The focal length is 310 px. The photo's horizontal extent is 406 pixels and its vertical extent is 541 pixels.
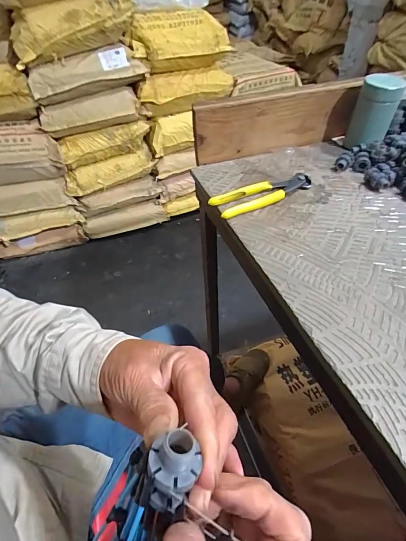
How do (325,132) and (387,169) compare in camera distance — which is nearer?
(387,169)

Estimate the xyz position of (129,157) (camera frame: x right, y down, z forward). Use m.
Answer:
(-0.332, -0.511, 1.410)

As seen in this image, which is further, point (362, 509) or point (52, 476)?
point (362, 509)

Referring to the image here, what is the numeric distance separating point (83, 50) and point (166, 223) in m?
0.79

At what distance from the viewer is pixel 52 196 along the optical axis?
1370 millimetres

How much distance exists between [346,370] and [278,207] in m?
0.25

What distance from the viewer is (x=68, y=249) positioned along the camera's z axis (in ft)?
4.96

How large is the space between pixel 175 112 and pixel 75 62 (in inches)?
16.61

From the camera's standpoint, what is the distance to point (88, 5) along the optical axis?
1.04m

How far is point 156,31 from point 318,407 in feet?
4.75

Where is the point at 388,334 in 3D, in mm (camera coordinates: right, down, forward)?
(177, 61, 299)

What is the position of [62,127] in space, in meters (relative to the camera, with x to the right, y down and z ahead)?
(-0.557, -0.568, 1.240)

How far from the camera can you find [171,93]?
133.8 centimetres

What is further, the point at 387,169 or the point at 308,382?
the point at 308,382

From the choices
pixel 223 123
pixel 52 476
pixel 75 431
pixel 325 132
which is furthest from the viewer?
pixel 325 132

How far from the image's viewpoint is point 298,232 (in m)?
0.41

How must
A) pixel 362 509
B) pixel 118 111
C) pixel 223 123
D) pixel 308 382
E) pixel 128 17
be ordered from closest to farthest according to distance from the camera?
pixel 223 123 → pixel 362 509 → pixel 308 382 → pixel 128 17 → pixel 118 111

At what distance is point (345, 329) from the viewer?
30.6cm

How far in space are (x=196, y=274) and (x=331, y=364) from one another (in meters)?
1.17

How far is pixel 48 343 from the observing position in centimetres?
25.0

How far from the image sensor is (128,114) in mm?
1295

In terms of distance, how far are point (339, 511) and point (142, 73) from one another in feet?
4.92

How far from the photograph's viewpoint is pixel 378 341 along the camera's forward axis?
0.29 metres
